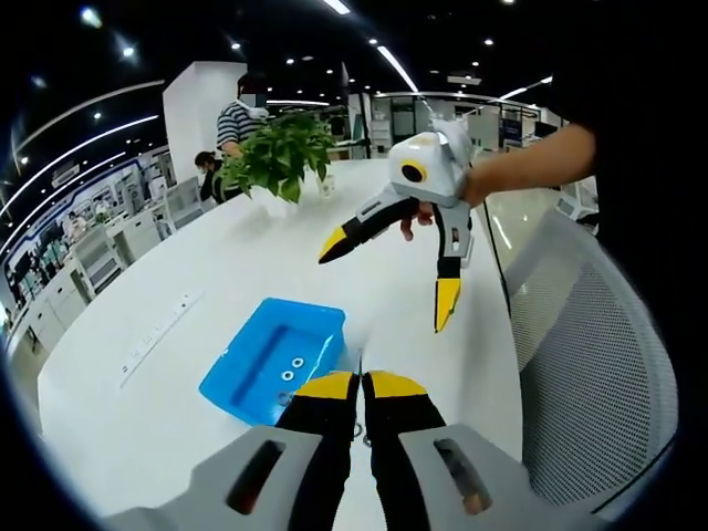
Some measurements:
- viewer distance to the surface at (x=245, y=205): 95.9 centimetres.
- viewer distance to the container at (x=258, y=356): 27.8 centimetres.
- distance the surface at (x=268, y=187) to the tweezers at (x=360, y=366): 53.2 centimetres.
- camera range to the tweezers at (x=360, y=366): 26.6 centimetres.
